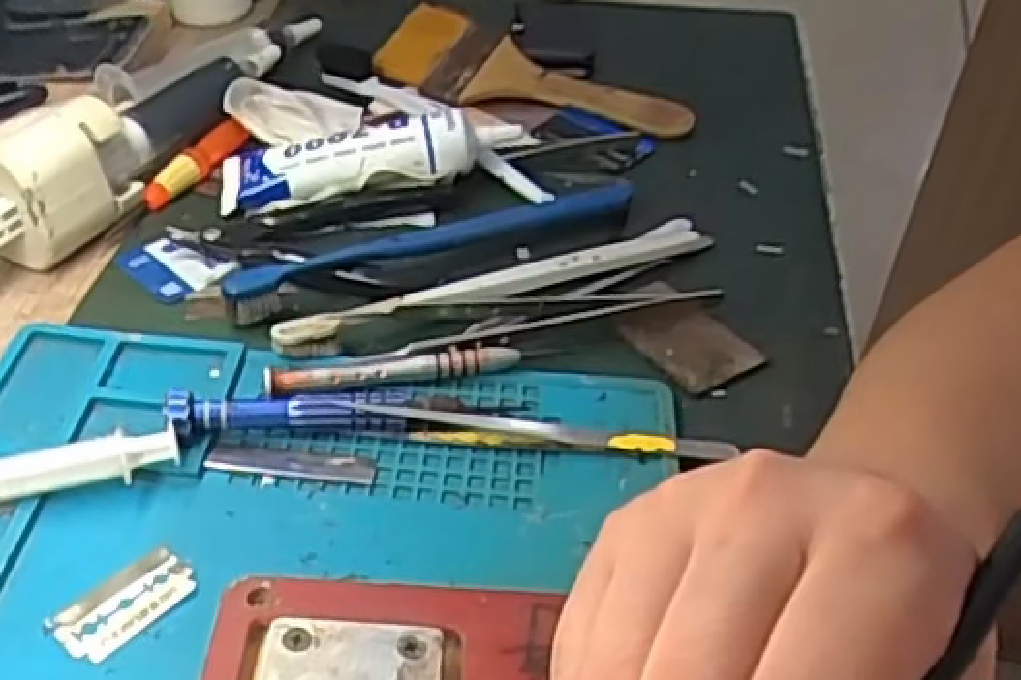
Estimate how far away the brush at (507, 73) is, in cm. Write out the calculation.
Edges: (392, 32), (682, 137)
Actual size parallel to the image plane ≈ 15.7 cm
Size in the image = √((682 − 392)² + (137 − 32)²) = 308 px
Focal length ≈ 1110 px
Distance from the camera = focal length × actual size / size in the image = 1110 × 15.7 / 308 = 56.6 cm
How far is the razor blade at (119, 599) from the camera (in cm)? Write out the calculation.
Edges: (63, 648), (191, 565)
Actual size parallel to the image plane ≈ 4.6 cm
Size in the image = √((191 − 63)² + (648 − 565)²) = 153 px
Distance from the camera = focal length × actual size / size in the image = 1110 × 4.6 / 153 = 33.4 cm
